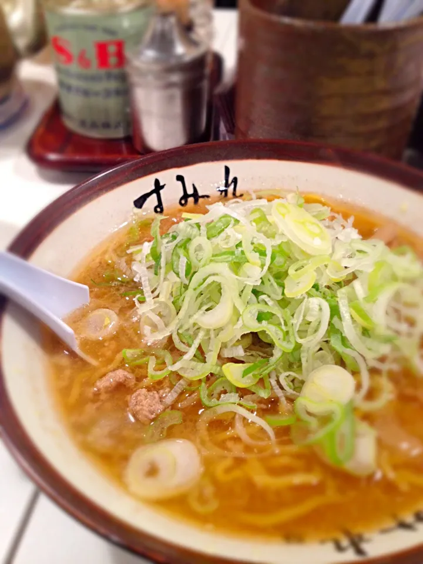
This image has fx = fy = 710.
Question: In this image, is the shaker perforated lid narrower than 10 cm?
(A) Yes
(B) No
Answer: (A)

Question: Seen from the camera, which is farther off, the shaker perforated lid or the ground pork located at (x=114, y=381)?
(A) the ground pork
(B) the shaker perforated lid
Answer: (B)

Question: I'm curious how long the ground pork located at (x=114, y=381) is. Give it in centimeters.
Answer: 2 cm

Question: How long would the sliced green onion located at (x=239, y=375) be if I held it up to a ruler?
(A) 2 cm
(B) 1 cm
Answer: (A)

